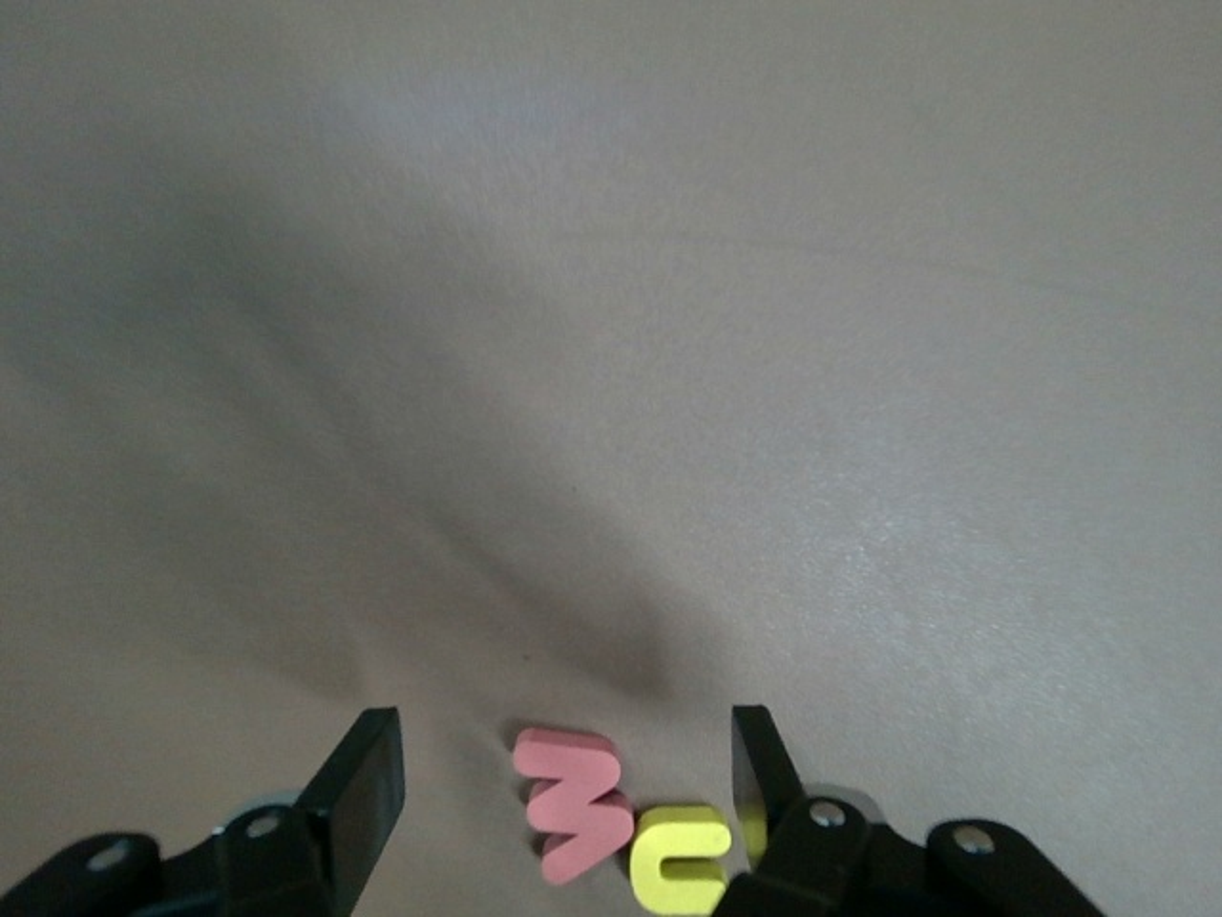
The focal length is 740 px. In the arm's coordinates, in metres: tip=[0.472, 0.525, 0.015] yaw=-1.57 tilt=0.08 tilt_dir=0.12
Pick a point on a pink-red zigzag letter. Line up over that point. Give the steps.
Pink-red zigzag letter: pixel (575, 807)
Where the gripper would land: (571, 701)
Gap right in the picture ≈ 0.001 m
Gap up in the picture ≈ -0.023 m
Picture right, in the arm's axes = (cos(yaw), sin(yaw)) = (cos(-1.57), sin(-1.57)) = (0.001, -1.000)
Picture up, in the arm's axes = (-sin(yaw), cos(yaw)) = (1.000, 0.001)
Move = gap right * picture right + gap up * picture up = 0.001 * (0.001, -1.000) + (-0.023) * (1.000, 0.001) = (-0.023, -0.001) m
Target = tip + move = (0.472, 0.525) + (-0.023, -0.001) = (0.449, 0.524) m
Length of the move = sqrt((-0.023)^2 + (-0.001)^2) = 0.023 m
Lined up already (within 0.02 m)? 0.023 >= 0.02, so no
